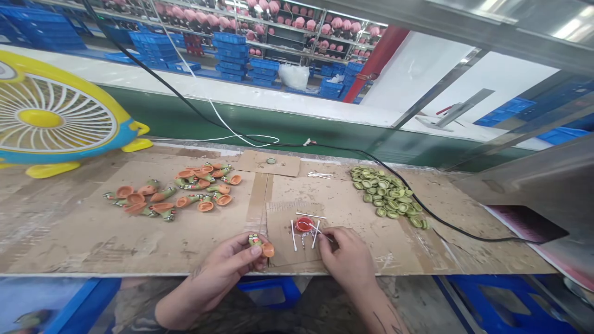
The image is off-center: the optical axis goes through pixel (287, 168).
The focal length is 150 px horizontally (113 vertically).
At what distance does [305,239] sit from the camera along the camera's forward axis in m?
0.321

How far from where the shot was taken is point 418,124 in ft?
3.281

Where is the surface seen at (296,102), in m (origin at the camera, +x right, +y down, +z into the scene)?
(0.055, -0.550, 0.916)

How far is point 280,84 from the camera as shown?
294.8 centimetres

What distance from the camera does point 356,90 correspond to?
1.590 meters

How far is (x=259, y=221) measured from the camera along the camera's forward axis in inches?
13.24

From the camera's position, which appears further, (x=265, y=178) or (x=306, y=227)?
(x=265, y=178)

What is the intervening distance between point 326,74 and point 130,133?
222.76 inches

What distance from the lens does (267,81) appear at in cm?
286.3

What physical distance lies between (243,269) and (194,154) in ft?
1.343

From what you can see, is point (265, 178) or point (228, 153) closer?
point (265, 178)

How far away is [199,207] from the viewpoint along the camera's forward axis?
32.6cm

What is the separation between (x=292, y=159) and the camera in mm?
480

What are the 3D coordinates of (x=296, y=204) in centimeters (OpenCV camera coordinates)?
(2.4, 12.7, 38.0)

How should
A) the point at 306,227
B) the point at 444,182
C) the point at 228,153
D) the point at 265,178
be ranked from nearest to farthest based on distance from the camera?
the point at 306,227, the point at 265,178, the point at 228,153, the point at 444,182

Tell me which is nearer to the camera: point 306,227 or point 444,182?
point 306,227

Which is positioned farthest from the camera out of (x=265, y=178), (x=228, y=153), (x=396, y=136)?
(x=396, y=136)

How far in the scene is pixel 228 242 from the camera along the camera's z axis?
0.800 feet

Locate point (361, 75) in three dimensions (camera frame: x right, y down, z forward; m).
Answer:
(0.751, -1.239, 1.468)

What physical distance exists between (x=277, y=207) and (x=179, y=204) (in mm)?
220

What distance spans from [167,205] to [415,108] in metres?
1.197

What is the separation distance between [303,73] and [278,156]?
3.366m

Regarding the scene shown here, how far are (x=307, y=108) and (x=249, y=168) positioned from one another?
0.682 metres
